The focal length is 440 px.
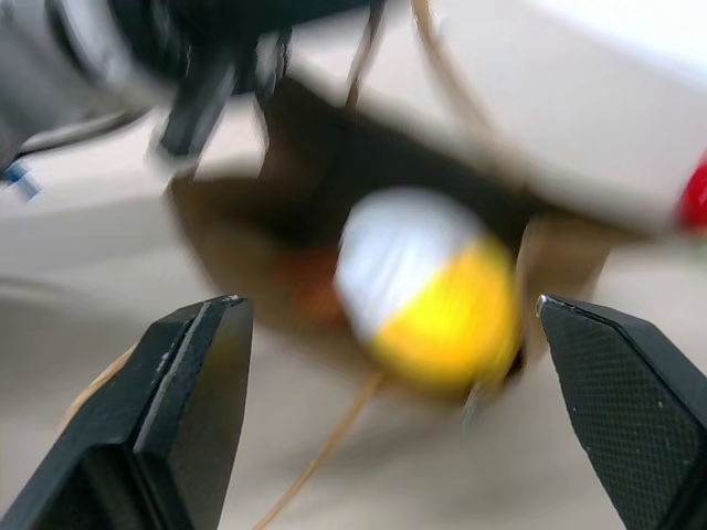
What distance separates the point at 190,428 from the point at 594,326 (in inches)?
2.80

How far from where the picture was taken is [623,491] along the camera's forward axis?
2.80 inches

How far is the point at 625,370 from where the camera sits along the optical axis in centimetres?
7.0

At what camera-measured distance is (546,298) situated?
0.326ft

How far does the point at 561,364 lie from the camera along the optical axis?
0.092m

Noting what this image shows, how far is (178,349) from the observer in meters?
0.067

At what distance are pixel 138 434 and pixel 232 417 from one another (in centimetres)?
2.6

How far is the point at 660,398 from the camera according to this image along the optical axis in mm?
63

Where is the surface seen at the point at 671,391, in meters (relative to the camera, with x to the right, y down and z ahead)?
(0.046, 0.018, 0.061)

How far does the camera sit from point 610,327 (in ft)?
0.247

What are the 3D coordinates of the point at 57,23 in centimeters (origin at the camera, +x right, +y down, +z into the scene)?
(-9.6, -8.0, 14.1)

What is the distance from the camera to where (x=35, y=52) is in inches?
5.83

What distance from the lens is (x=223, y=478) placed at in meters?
0.074

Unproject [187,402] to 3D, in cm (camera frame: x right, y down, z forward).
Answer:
(-2.2, 1.9, 5.9)
